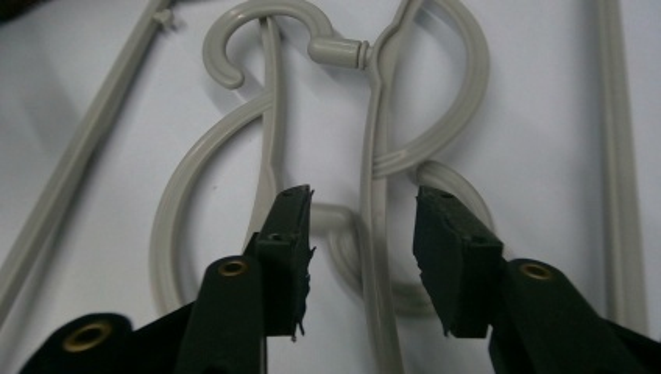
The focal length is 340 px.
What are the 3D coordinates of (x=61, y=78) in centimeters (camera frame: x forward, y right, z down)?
(19.1, -15.2, -6.1)

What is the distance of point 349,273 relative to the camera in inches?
5.05

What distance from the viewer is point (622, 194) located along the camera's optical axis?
135 mm

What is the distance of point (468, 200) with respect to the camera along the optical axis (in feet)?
0.450

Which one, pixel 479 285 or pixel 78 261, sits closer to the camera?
pixel 479 285

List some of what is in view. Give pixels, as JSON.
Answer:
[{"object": "grey hanger", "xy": [374, 195]}]

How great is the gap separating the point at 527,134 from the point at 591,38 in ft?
0.229

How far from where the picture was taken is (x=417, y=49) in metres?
0.176

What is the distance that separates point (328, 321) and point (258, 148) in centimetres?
8.2

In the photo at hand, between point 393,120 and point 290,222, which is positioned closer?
point 290,222

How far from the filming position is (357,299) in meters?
0.128

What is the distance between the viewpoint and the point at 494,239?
0.071 m

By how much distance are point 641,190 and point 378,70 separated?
0.389 ft

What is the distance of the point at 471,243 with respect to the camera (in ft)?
0.229

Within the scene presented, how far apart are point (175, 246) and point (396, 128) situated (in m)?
0.109

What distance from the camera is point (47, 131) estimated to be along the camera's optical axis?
17.6cm

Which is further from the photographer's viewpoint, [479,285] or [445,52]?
[445,52]

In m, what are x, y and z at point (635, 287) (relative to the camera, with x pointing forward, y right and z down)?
(0.121, 0.110, 0.036)
